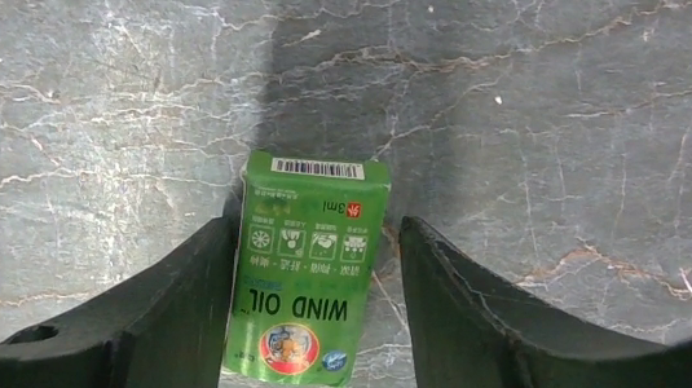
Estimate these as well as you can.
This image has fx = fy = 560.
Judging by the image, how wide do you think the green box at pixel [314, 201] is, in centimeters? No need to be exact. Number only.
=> 3
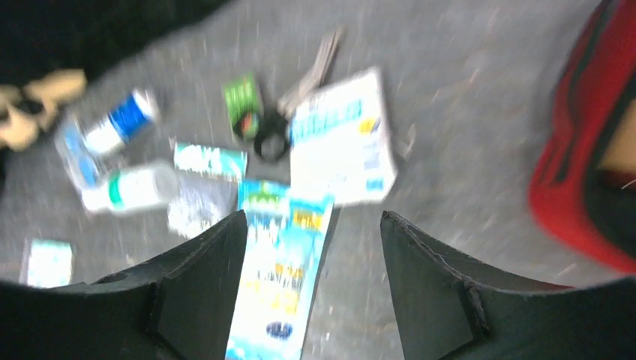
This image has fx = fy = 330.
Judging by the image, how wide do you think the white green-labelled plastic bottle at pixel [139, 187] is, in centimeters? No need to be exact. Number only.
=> 5
